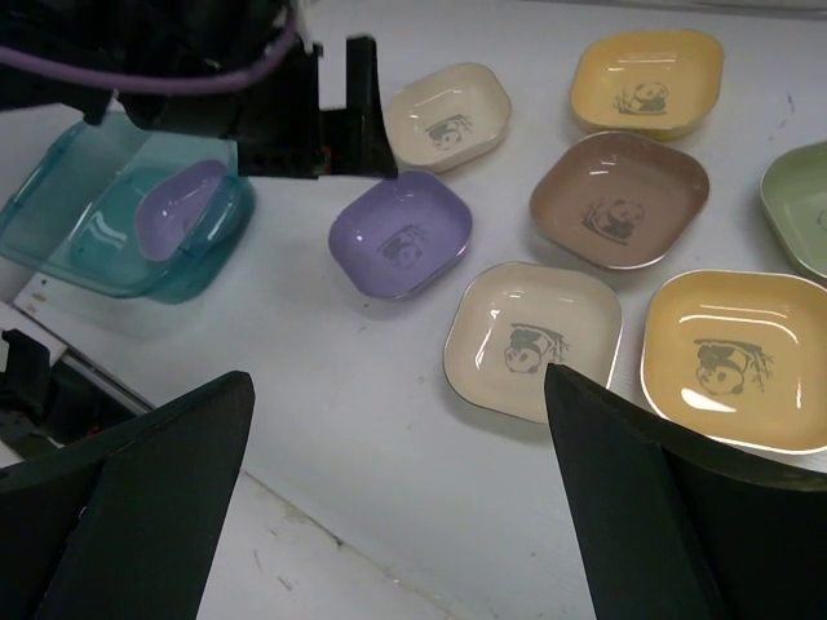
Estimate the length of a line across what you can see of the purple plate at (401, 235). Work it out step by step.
Physical size ≈ 14.3 cm
Edges: (347, 275), (454, 194)
Size in the image = √((454 − 347)² + (275 − 194)²) = 134 px
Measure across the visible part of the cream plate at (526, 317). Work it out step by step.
Physical size ≈ 14.5 cm
Edges: (454, 321), (614, 361)
Size in the image = √((614 − 454)² + (361 − 321)²) = 165 px
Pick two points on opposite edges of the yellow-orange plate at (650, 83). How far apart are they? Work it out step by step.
Physical size ≈ 14.2 cm
Edges: (574, 84), (719, 84)
Size in the image = 719 − 574 = 145 px
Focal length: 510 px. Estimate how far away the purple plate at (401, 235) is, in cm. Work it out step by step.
Distance = focal length × physical size / size in the image = 510 × 14.3 / 134 = 54.4 cm
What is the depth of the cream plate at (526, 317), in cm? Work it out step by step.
Distance = focal length × physical size / size in the image = 510 × 14.5 / 165 = 44.8 cm
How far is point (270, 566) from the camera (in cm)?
45.1
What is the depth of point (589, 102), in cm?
56.1
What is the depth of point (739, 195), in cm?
47.7
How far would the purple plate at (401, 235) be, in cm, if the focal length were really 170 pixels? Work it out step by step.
Distance = focal length × physical size / size in the image = 170 × 14.3 / 134 = 18.1 cm
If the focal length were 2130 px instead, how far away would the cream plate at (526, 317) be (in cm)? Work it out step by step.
Distance = focal length × physical size / size in the image = 2130 × 14.5 / 165 = 187.2 cm
